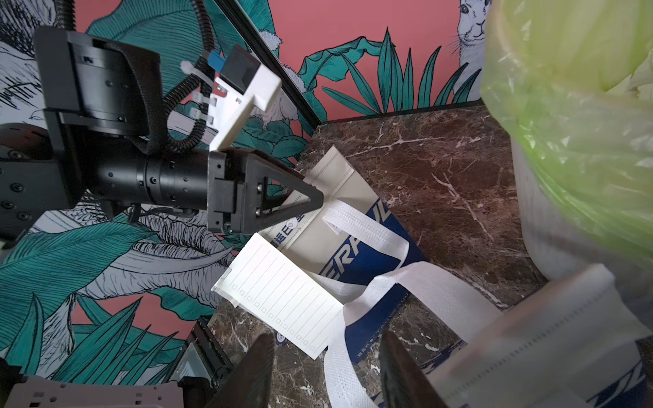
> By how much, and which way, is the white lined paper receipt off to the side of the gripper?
I'd say 0.049 m to the left.
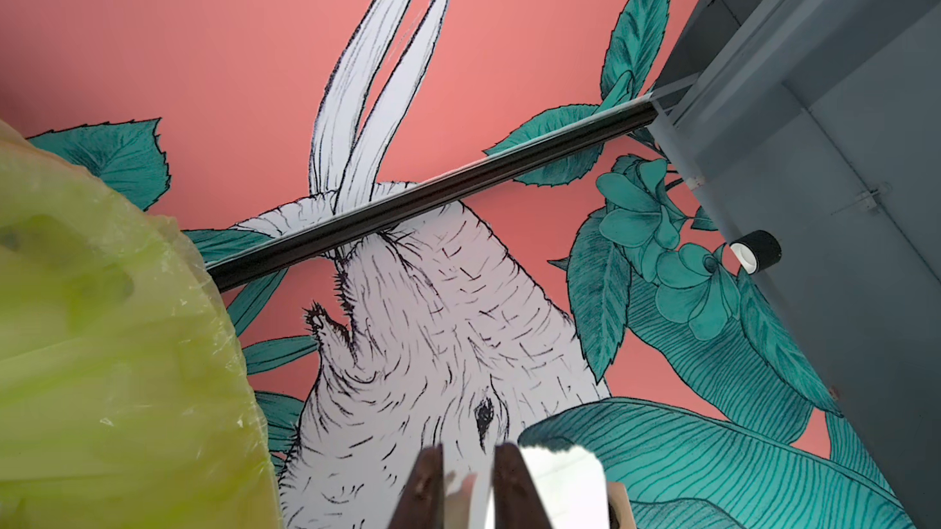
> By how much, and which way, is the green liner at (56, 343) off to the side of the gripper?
I'd say 0.229 m to the left.
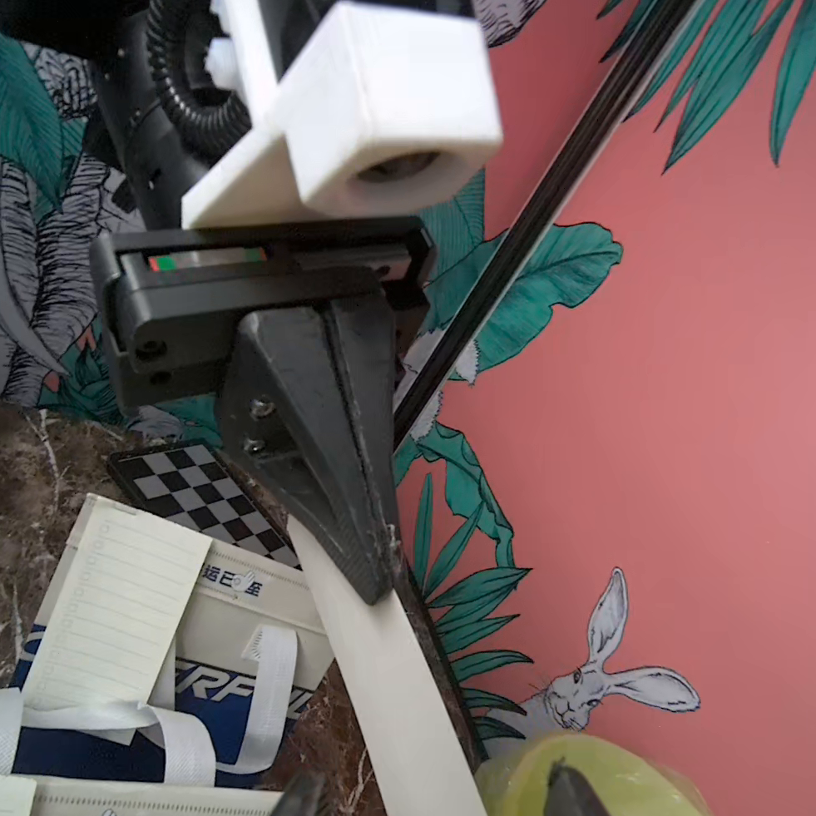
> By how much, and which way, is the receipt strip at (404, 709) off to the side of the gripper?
I'd say 0.007 m to the left.
